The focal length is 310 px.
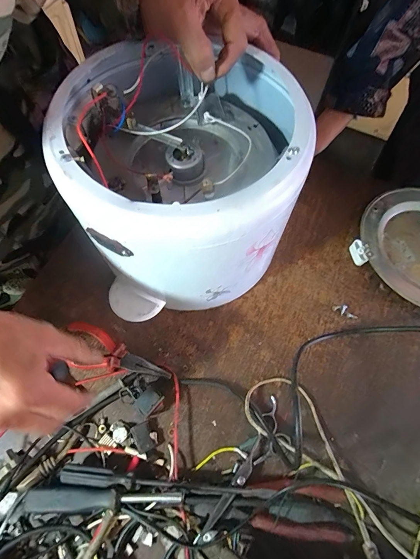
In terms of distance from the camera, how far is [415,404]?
37.1cm

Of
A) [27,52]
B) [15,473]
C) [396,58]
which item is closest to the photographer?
[15,473]

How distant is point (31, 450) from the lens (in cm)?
34.1

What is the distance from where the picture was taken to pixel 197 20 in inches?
10.63

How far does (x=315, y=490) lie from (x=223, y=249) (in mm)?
278

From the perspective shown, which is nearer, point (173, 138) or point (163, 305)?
point (173, 138)

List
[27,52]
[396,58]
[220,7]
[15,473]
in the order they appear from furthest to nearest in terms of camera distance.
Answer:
[396,58] > [27,52] > [15,473] > [220,7]

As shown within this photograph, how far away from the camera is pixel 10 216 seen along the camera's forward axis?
0.40 meters

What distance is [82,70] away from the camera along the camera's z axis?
0.30 metres

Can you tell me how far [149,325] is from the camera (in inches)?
15.98

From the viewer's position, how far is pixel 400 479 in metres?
0.34

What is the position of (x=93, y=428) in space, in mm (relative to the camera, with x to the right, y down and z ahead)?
(-134, 172, 353)

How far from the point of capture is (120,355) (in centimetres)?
37.5

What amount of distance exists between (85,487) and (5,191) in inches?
13.69

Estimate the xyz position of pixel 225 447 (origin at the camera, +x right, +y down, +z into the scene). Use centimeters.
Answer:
(1.8, 19.2, 34.9)

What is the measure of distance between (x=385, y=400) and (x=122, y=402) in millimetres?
320

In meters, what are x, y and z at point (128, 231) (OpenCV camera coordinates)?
(-0.068, -0.040, 0.254)

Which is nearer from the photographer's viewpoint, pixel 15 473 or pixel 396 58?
pixel 15 473

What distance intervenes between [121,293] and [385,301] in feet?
1.16

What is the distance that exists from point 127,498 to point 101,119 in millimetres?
396

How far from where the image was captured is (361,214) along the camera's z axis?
18.08 inches

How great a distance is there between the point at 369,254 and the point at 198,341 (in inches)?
10.41

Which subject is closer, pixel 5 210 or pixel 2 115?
pixel 2 115
